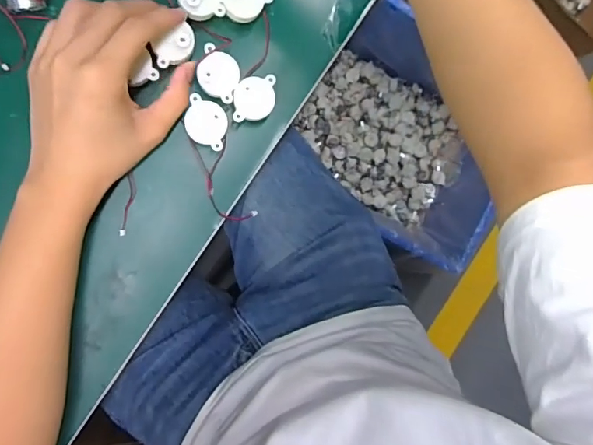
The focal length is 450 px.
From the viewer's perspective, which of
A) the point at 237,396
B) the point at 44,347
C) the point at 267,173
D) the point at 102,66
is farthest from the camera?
the point at 267,173

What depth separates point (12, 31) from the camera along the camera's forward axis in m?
0.33

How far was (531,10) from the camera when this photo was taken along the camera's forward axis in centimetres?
27.3

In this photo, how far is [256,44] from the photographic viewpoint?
0.40 meters

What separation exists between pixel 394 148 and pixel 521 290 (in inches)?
32.77

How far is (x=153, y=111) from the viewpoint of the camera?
332 mm

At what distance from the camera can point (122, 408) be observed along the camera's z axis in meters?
0.58

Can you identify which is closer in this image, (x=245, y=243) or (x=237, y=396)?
(x=237, y=396)

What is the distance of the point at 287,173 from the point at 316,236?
0.296ft

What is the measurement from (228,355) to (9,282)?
0.28 metres

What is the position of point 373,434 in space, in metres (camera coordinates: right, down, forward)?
(0.055, 0.150, 0.319)

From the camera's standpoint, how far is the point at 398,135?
3.532 feet

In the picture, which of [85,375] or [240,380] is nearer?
[85,375]

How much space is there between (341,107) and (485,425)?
897 millimetres

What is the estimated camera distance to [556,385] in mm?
243

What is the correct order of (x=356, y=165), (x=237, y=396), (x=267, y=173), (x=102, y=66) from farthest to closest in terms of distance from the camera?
(x=356, y=165)
(x=267, y=173)
(x=237, y=396)
(x=102, y=66)

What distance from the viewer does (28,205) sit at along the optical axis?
0.31m

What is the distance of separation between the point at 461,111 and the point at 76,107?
0.849ft

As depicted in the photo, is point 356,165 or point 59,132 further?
point 356,165

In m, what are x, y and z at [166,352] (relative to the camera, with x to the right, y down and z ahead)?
(-0.159, 0.160, 0.554)

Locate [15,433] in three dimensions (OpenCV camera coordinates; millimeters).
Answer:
(-189, 142, 303)

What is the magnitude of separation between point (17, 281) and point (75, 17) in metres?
0.18

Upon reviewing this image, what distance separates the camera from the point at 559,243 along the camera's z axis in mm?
272
